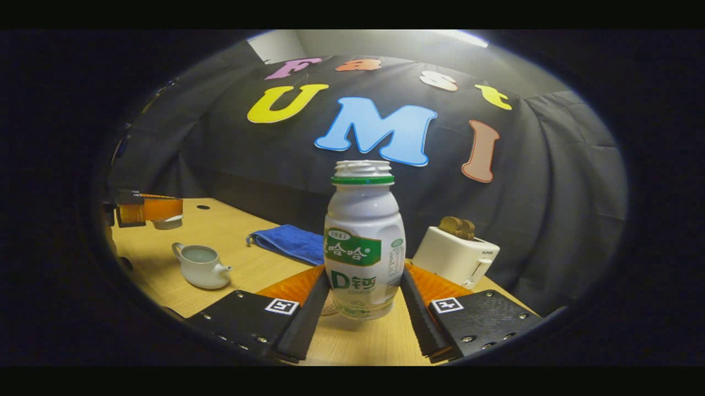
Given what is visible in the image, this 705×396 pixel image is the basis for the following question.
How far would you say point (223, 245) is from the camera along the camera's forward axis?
0.29 meters

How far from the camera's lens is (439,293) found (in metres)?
0.08

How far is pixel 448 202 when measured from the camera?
0.48 meters

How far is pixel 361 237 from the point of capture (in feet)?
0.32

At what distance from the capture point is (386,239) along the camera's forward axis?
10.1 centimetres

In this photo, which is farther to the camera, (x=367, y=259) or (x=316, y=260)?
(x=316, y=260)

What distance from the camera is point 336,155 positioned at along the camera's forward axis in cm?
49.4

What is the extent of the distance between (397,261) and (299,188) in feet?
1.60

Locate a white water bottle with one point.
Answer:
[363, 242]

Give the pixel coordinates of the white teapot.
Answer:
[201,267]

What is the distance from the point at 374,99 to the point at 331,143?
0.24 m

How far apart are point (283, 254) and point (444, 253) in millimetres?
376

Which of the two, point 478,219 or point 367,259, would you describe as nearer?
point 367,259

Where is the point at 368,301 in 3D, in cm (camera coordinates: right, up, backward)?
(1.2, -8.0, -11.2)

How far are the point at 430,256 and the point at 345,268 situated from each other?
35.4cm

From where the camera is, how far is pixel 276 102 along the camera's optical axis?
0.48 metres

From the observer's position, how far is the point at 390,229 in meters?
0.10

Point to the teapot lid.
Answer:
(168, 221)

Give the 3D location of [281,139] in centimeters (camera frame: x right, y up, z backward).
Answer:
(-26.1, 29.5, -50.8)

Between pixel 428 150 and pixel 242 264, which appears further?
pixel 428 150
